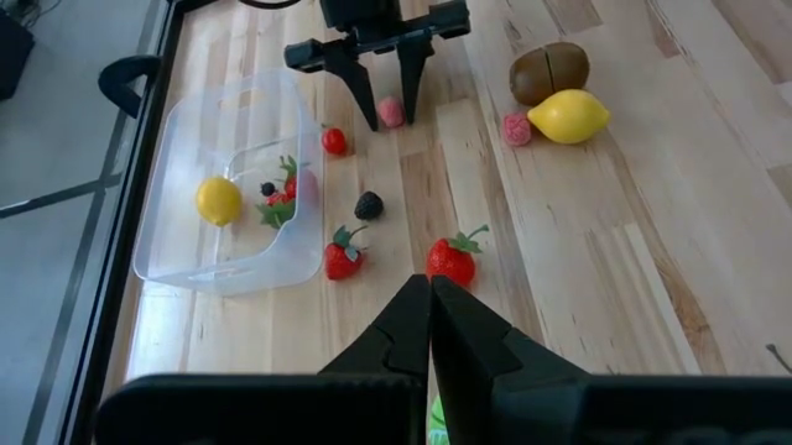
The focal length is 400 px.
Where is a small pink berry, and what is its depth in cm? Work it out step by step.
Position in the image: (515, 121)
Opposite edges: (517, 113), (517, 146)
Span in pixels = 146 - 113 = 33 px
Actual span ~ 2.9 cm
Depth = focal length * actual span / span in pixels = 400 * 2.9 / 33 = 35.2 cm
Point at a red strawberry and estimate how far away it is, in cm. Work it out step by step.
Position in the image: (342, 254)
Opposite edges: (343, 279), (345, 227)
Span in pixels = sqrt((345 - 343)**2 + (279 - 227)**2) = 52 px
Actual span ~ 4.6 cm
Depth = focal length * actual span / span in pixels = 400 * 4.6 / 52 = 35.4 cm
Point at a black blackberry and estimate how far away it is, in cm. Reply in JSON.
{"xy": [369, 208], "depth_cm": 35.0}
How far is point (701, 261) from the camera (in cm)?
26.9
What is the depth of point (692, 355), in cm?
24.8
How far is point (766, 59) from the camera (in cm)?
31.4
